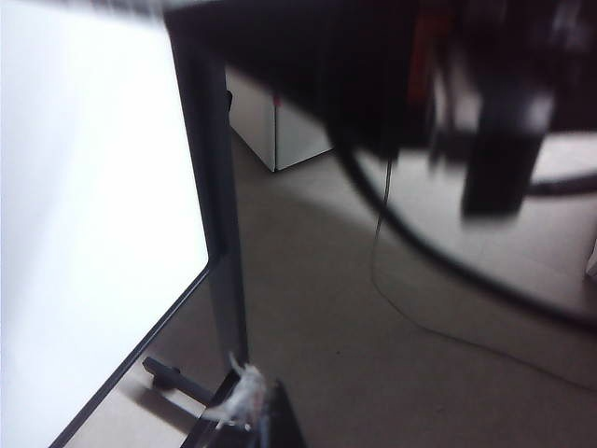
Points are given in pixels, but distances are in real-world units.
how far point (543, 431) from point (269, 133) 1.07 m or so.
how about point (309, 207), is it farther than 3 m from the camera no
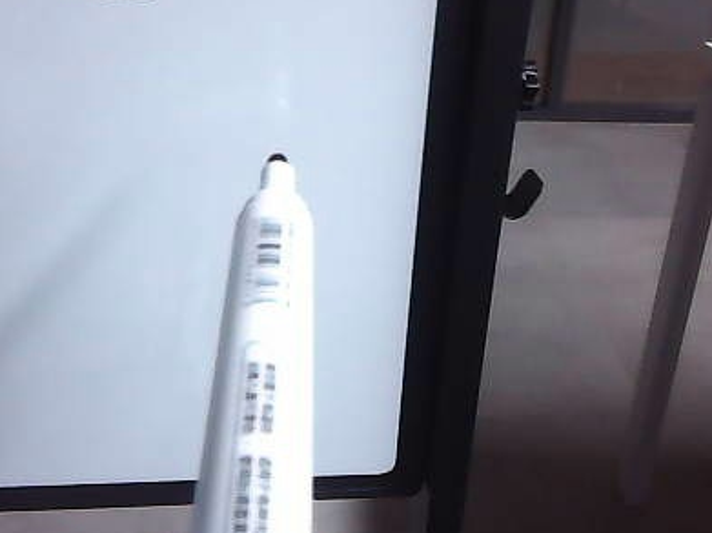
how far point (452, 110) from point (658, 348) 0.98 m or so.
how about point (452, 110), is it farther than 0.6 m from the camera no
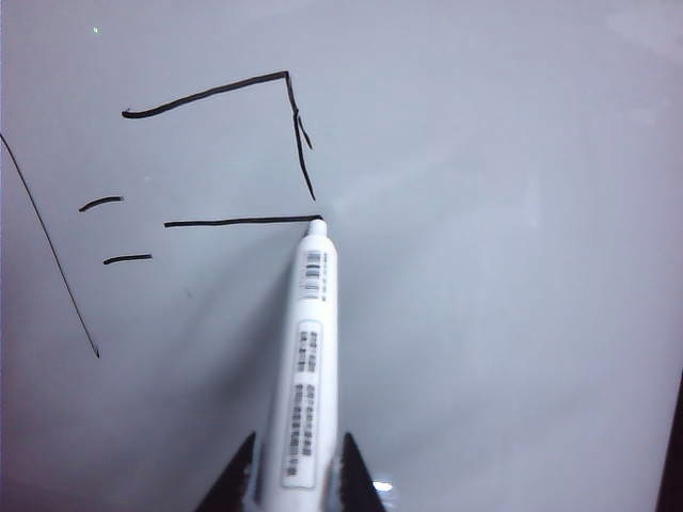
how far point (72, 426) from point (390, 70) 0.31 m or so.
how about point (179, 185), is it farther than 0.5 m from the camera no
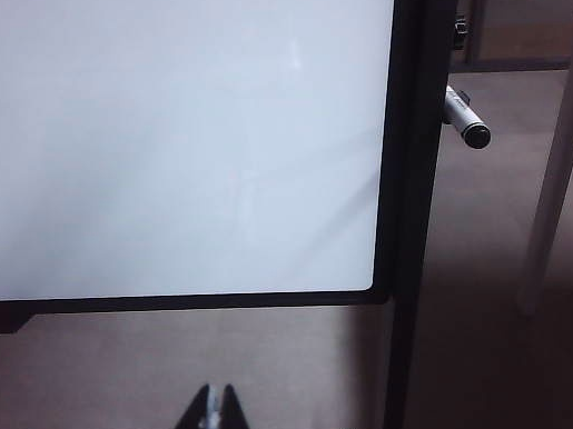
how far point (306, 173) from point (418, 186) 0.08 m or so.
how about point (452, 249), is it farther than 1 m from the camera yes
